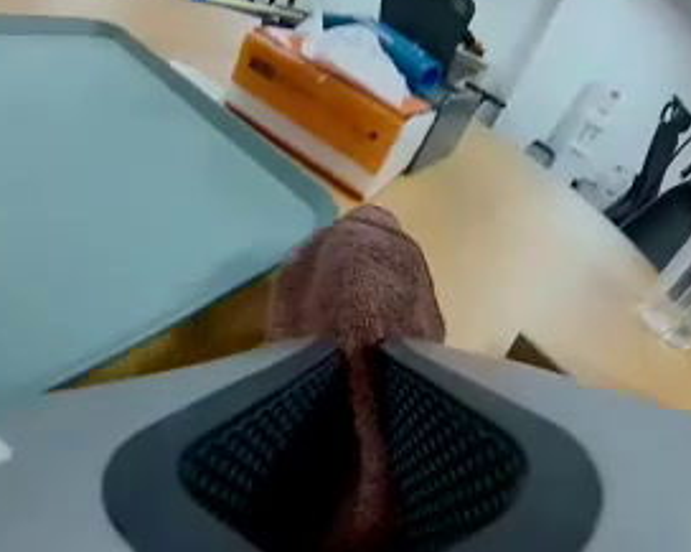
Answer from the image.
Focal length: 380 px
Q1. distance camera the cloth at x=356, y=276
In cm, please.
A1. 12.5 centimetres

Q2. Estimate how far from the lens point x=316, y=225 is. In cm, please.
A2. 24.1 centimetres

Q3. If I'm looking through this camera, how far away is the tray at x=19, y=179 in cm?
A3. 16.4 centimetres

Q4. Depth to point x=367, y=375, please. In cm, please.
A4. 11.7 centimetres

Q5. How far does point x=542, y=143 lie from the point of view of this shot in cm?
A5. 344.0 centimetres

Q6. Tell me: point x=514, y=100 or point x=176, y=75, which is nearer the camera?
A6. point x=176, y=75

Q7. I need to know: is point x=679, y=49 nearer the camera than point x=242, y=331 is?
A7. no

